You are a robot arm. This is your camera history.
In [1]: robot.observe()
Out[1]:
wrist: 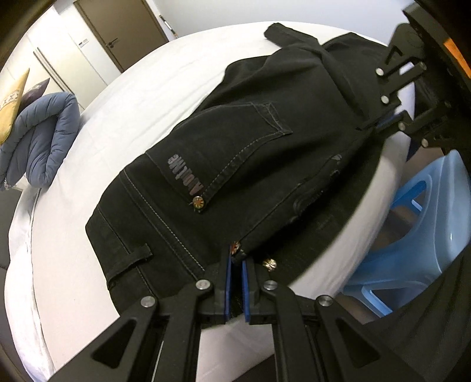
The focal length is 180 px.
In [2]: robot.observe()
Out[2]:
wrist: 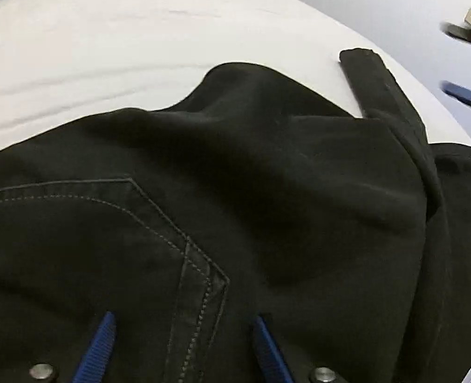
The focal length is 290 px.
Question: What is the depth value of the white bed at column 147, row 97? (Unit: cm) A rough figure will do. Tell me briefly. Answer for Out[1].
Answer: 41 centimeters or so.

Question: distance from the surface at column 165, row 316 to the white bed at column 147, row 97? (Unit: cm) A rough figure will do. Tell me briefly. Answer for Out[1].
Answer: That's roughly 54 centimeters.

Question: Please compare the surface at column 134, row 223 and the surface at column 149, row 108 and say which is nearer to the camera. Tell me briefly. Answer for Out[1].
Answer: Going with the surface at column 134, row 223.

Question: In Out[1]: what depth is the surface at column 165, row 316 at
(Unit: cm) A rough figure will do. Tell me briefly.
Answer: It's 6 centimeters away.

